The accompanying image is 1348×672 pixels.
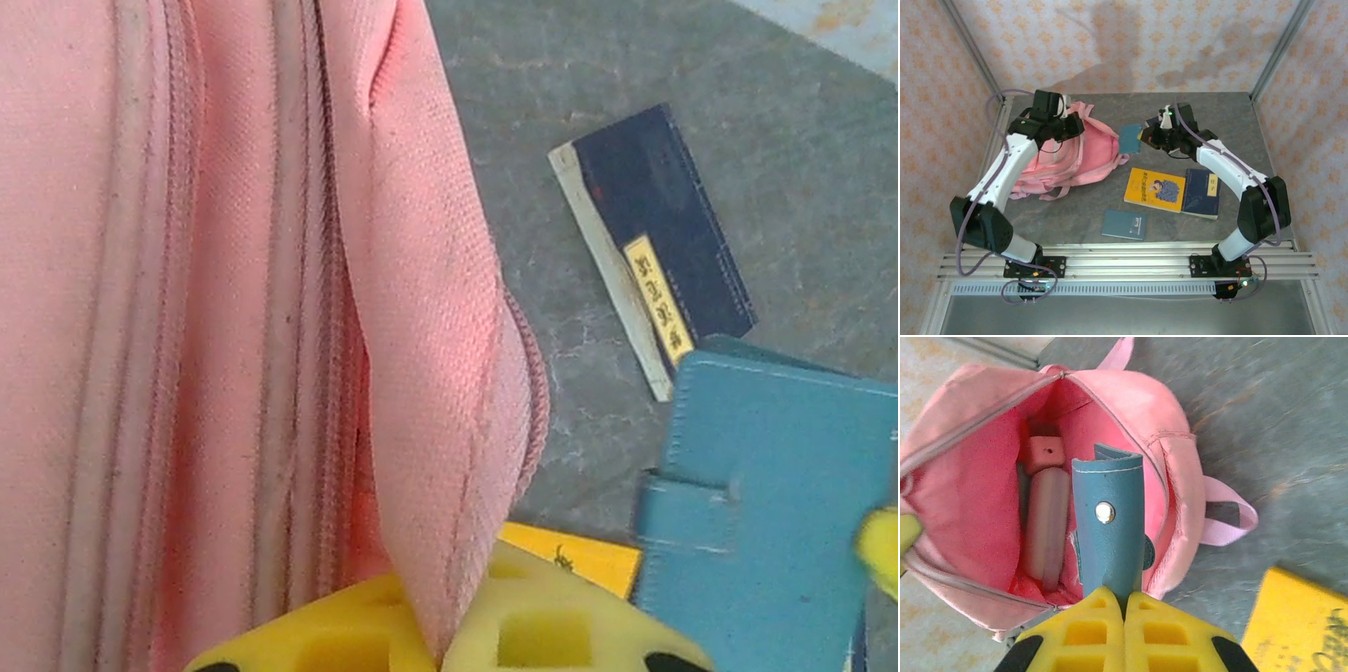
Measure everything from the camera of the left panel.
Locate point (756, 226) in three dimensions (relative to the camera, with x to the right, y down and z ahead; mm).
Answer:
(253, -91, 549)

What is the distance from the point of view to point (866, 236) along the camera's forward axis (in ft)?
2.119

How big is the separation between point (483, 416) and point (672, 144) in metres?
0.472

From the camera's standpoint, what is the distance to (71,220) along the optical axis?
105 millimetres

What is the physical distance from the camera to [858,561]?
0.706ft

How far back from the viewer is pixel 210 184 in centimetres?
11.1

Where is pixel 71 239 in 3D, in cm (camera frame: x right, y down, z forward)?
(-6.1, -1.6, 10.5)

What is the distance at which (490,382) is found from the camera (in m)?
0.076

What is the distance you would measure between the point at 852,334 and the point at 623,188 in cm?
31.2

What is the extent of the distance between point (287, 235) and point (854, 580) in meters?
0.213

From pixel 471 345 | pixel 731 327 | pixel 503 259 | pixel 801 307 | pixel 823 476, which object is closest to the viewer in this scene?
pixel 471 345

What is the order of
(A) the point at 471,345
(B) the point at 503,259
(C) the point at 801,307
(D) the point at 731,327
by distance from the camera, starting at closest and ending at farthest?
1. (A) the point at 471,345
2. (B) the point at 503,259
3. (D) the point at 731,327
4. (C) the point at 801,307

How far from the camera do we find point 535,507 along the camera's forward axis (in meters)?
0.392

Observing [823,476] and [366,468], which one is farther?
[823,476]

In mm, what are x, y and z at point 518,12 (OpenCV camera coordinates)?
(46, -214, 438)

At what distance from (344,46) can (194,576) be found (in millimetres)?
85

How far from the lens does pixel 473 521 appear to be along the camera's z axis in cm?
7.2

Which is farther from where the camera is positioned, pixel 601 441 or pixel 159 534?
pixel 601 441

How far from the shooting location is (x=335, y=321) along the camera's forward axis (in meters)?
0.105

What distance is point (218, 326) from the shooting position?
4.24 inches

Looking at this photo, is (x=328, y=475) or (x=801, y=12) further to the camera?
(x=801, y=12)

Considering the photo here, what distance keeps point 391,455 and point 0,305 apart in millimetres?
72

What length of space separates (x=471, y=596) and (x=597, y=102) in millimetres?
451
